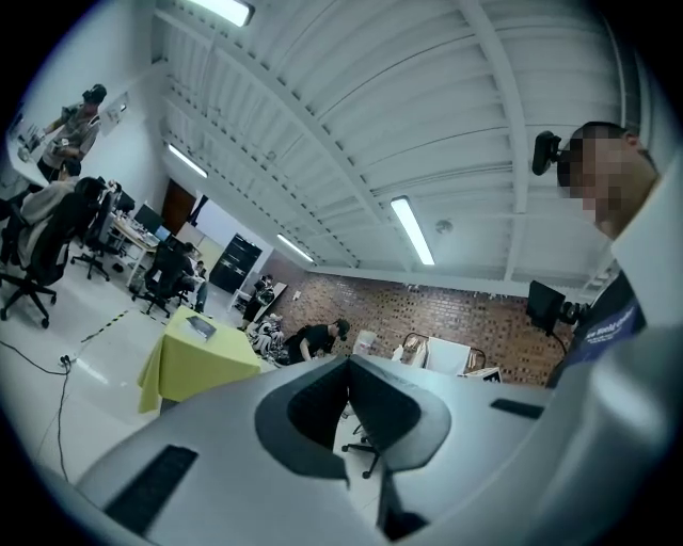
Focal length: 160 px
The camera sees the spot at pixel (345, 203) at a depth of 2.5 m.
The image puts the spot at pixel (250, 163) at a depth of 2.2 m.
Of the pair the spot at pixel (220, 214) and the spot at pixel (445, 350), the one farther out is the spot at pixel (220, 214).
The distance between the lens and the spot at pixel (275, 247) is 4.8 m.
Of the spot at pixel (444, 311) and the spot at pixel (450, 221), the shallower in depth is the spot at pixel (450, 221).
